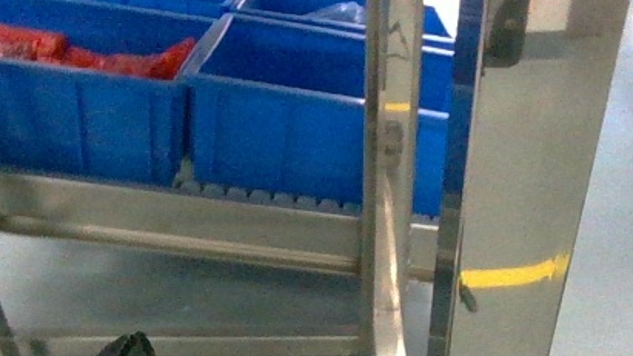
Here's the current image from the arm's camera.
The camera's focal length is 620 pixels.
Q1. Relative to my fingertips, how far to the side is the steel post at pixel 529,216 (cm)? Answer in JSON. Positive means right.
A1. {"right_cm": 4.7}

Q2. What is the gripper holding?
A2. Nothing that can be seen.

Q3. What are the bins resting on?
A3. A metal rack with rollers.

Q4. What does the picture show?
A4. Blue plastic bins sit on a metal roller rack, one with red items inside, behind upright metal pieces with yellow marks.

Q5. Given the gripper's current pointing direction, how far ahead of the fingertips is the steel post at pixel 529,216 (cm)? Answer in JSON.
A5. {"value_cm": 8.6}

